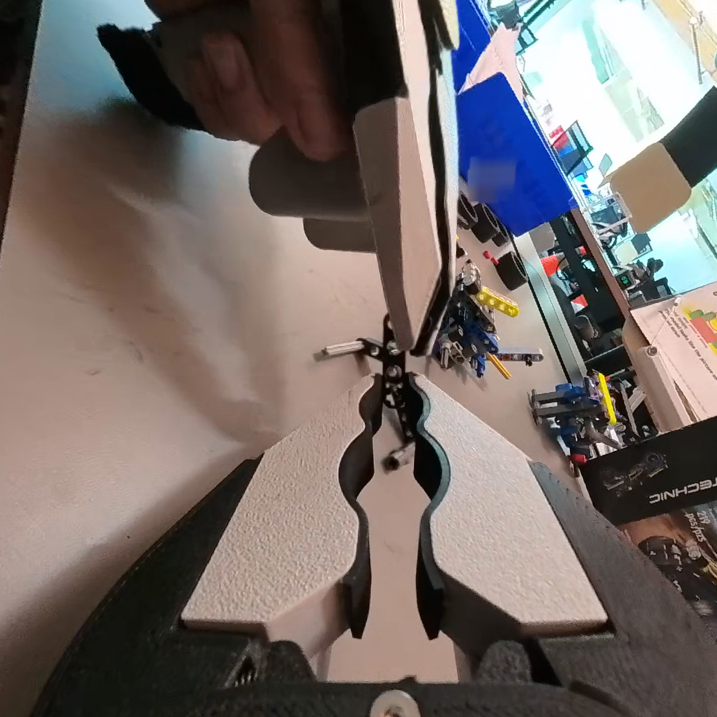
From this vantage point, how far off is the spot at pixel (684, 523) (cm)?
The camera is 34.3 centimetres from the spot at pixel (684, 523).
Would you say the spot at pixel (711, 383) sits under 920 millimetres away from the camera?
yes
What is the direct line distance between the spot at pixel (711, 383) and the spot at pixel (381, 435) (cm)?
It comes to 45.7 centimetres.
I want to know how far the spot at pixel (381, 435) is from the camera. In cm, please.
Looks like 20.9 centimetres.
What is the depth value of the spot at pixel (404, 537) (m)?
It's 0.184 metres away.
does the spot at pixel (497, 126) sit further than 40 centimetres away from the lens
yes
